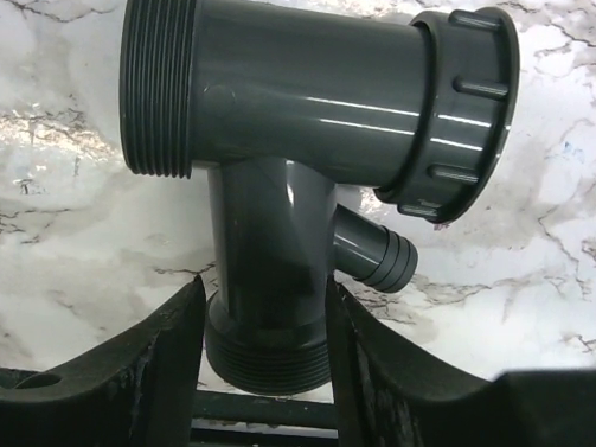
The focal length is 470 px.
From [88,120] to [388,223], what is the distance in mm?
128

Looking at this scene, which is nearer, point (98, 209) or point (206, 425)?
point (98, 209)

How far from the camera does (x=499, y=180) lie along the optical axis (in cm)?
21.0

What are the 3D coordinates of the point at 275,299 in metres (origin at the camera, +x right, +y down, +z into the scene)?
(-0.007, 0.023, 0.143)

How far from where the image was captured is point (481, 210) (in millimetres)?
214

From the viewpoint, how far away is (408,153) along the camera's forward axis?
0.128 m

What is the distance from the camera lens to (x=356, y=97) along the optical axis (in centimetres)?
12.0

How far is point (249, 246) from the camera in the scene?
0.137 m

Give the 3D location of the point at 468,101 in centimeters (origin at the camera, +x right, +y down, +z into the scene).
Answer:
(4.4, -3.2, 12.3)

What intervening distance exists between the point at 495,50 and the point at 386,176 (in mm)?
43

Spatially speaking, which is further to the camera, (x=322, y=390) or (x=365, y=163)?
(x=322, y=390)

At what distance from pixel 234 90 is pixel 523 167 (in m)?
0.150

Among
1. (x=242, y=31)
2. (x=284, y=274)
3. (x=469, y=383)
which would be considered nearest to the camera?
(x=469, y=383)

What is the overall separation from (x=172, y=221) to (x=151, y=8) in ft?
0.301

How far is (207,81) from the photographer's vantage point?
0.114 metres

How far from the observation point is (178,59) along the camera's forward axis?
111 millimetres

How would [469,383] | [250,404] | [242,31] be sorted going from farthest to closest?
[250,404], [242,31], [469,383]

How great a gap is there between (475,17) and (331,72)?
0.044 metres

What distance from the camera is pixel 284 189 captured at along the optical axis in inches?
5.12

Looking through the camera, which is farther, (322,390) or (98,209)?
(322,390)

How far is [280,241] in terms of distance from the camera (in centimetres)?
13.6

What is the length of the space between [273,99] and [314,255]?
5.0 cm

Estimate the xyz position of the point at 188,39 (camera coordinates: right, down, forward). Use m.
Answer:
(-0.026, -0.044, 0.112)
